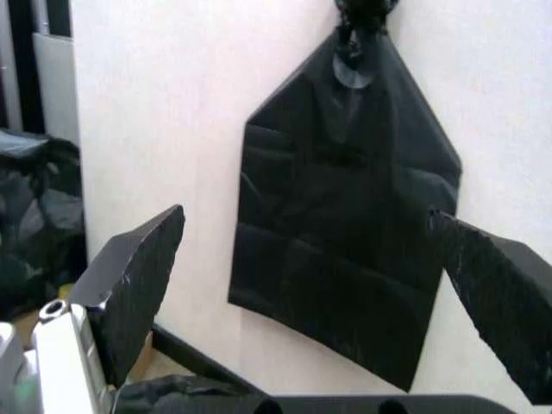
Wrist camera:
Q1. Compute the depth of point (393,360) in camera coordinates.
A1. 401 millimeters or so.

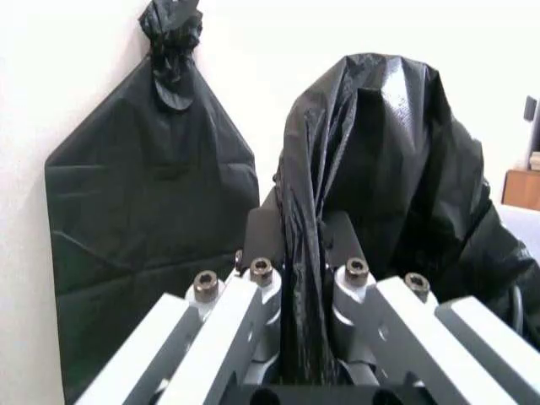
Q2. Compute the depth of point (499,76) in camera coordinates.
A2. 1204 millimeters or so.

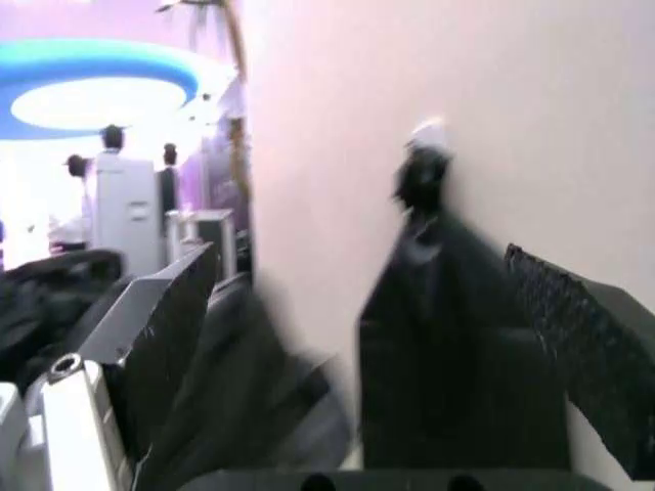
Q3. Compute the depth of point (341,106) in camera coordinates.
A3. 619 millimeters or so.

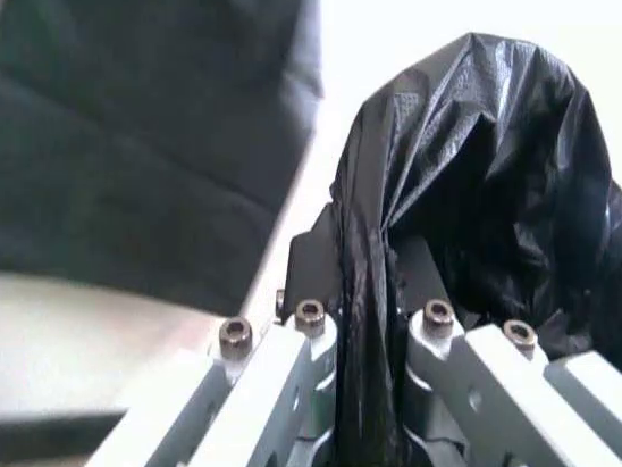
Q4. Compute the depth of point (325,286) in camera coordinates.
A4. 101 millimeters or so.

